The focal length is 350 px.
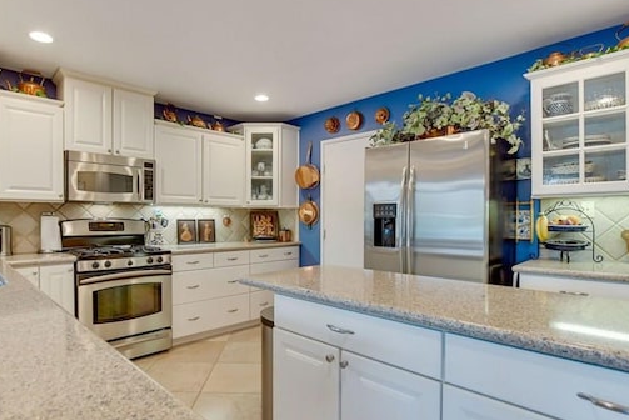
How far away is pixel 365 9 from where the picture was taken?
210 cm

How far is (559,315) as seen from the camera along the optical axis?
111 cm

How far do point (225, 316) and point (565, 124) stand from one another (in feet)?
10.7

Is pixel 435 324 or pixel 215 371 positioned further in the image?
pixel 215 371

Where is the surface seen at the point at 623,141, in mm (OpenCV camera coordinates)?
(1846, -412, 2318)

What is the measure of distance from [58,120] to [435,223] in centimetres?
307

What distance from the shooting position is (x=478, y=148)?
8.08 ft

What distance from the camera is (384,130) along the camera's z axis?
3.08 m

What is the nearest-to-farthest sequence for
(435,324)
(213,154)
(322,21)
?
1. (435,324)
2. (322,21)
3. (213,154)

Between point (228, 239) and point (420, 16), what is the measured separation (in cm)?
310

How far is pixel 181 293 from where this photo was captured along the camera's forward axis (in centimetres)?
324

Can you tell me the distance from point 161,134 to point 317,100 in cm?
163

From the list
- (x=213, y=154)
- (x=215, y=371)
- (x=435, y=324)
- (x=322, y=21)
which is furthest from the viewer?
(x=213, y=154)

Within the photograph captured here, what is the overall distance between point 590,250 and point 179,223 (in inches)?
141

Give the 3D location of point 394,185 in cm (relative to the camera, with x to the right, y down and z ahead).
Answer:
(61, -19, 285)

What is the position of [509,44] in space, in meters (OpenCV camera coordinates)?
(1.37, -1.18, 2.66)

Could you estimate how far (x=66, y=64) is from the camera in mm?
2609

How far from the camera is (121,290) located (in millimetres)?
2814

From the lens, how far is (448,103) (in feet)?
10.5

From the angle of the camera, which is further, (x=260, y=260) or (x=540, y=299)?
(x=260, y=260)

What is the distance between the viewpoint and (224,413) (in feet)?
7.15

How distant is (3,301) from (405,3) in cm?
237

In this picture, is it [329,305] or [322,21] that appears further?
[322,21]
